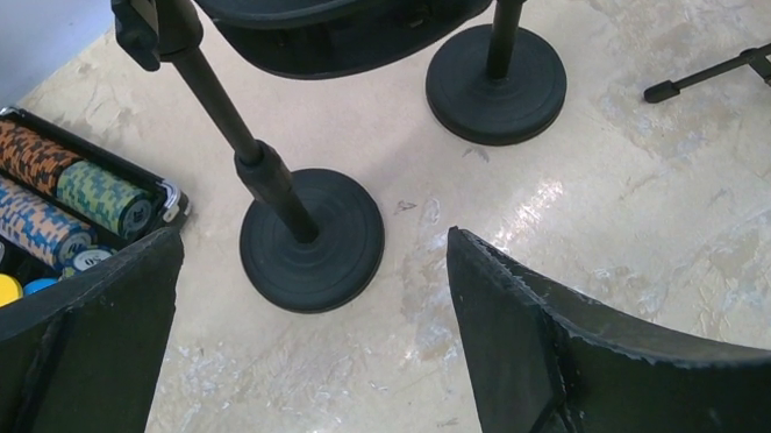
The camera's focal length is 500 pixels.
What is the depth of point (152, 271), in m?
0.123
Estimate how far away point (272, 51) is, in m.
0.126
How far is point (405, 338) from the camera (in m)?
0.343
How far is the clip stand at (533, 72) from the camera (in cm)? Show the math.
True size ≈ 9.2 cm
Opposite edges: (481, 25), (563, 100)
Size in pixels = √((563 - 481)² + (100 - 25)²) = 111 px
Depth = focal length · true size / size in pixels = 500 · 9.2 / 111 = 41.4 cm
